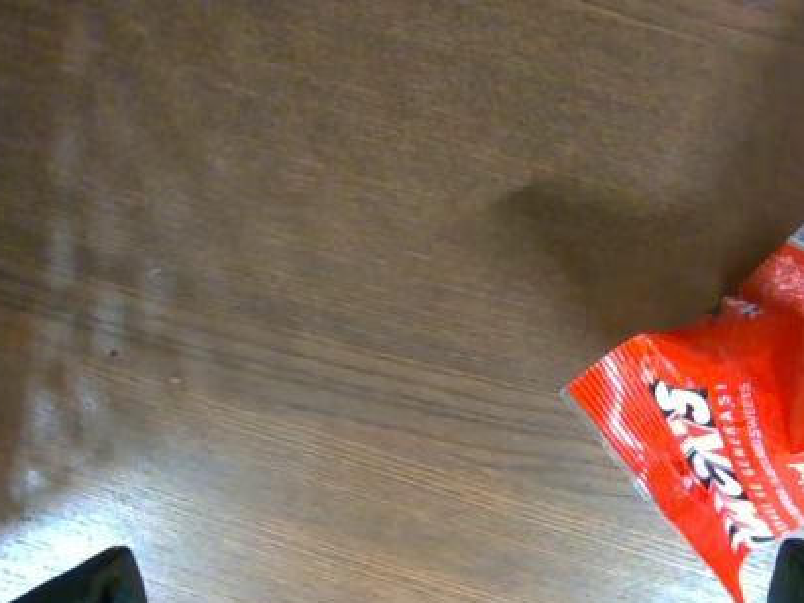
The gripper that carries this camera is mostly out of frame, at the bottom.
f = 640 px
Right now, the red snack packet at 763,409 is 12.8 centimeters from the gripper tips.
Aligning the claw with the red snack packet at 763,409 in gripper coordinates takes 8.9 centimeters right and 2.4 centimeters down.
